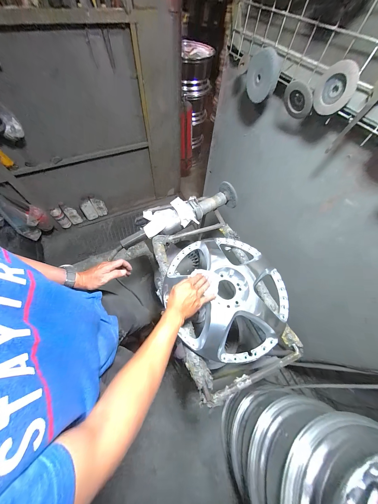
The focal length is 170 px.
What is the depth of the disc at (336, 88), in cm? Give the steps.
Opposite edges: (353, 60), (318, 114)
Actual span ≈ 16.5 cm
Span in pixels = √((353 - 318)² + (114 - 60)²) = 64 px
Depth = focal length · actual span / span in pixels = 170 · 16.5 / 64 = 43.8 cm
